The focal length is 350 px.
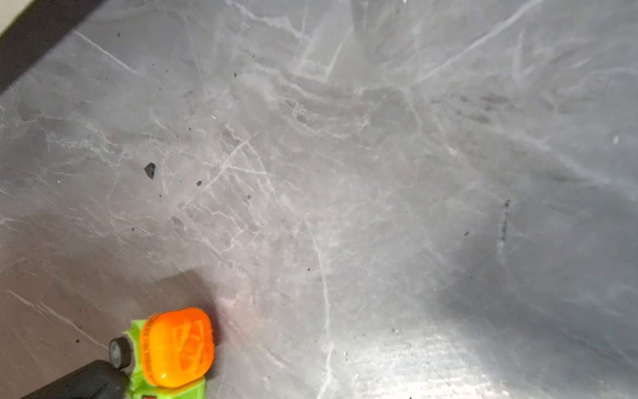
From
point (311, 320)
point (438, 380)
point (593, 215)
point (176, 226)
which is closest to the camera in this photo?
point (593, 215)

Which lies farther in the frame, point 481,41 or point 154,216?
point 154,216

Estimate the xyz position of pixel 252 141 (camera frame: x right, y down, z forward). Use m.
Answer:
(-0.026, -0.022, 0.156)

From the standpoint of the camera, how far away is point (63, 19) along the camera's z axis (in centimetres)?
21.8

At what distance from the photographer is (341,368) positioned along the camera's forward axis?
13.9 centimetres

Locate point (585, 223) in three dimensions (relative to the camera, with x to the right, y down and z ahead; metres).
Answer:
(0.079, 0.006, 0.092)

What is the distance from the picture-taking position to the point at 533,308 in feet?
0.33

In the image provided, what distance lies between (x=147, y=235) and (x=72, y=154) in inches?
2.76

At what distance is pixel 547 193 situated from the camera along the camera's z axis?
0.10m

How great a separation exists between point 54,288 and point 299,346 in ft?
0.60

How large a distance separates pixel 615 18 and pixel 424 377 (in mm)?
121

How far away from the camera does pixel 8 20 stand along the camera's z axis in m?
0.14

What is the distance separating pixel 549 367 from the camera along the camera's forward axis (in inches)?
3.85

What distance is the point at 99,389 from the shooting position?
15.2 centimetres

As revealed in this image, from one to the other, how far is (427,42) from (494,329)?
0.301ft

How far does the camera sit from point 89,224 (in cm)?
22.2

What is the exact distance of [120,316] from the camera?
214 millimetres

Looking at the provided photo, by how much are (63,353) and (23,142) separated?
0.413 ft

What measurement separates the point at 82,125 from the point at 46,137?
0.117 feet

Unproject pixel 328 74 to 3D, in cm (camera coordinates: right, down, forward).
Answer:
(0.5, -4.3, 13.5)

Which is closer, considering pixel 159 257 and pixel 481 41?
pixel 481 41

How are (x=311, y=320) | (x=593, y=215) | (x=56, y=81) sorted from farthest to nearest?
(x=56, y=81)
(x=311, y=320)
(x=593, y=215)
